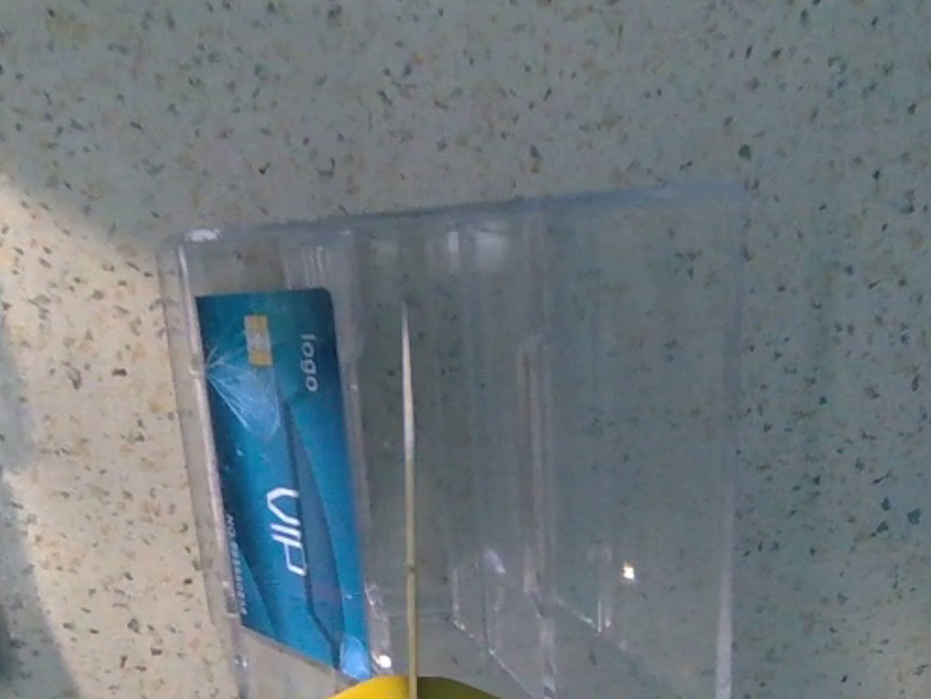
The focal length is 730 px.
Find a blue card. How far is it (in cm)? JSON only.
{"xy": [281, 455], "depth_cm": 16.0}
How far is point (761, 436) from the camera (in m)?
0.194
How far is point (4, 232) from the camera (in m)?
0.182
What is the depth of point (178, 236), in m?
0.182
